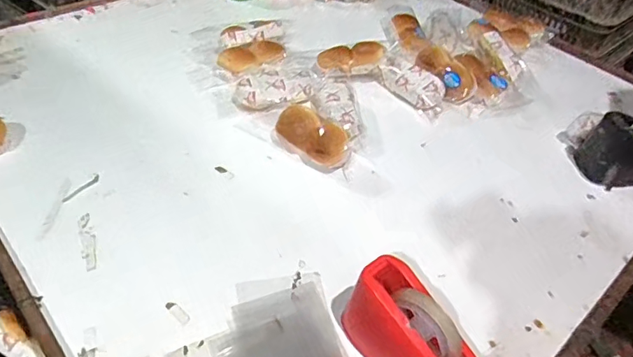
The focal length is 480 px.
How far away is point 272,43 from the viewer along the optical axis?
1027 mm

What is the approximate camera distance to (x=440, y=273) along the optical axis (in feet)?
2.215

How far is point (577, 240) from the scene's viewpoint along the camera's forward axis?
2.483ft

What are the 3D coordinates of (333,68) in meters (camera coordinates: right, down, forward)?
(0.035, -0.226, 0.993)

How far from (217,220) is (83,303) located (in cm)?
20.7

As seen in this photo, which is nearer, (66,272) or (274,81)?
(66,272)

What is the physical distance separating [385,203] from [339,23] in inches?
24.40

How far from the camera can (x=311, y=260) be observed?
0.676 metres

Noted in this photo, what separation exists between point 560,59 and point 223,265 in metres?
0.979

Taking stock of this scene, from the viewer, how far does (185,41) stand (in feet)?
3.412

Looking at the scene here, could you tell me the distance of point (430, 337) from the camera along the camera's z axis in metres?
0.510

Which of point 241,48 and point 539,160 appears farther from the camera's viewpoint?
point 241,48

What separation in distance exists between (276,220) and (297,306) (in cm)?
15.7

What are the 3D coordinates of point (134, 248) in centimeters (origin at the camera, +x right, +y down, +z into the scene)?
(-25.0, 9.6, 66.2)

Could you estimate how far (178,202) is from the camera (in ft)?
2.384

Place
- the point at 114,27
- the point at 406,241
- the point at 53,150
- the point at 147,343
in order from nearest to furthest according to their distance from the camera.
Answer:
the point at 147,343, the point at 406,241, the point at 53,150, the point at 114,27

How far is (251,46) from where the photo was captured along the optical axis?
39.85 inches

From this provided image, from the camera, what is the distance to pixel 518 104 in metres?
1.005

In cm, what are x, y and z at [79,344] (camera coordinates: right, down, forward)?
(-27.5, 19.3, 55.9)

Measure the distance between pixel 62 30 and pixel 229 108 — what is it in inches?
20.06

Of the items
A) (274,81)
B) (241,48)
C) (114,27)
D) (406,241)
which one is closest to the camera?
(406,241)

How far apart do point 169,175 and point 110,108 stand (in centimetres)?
22.8
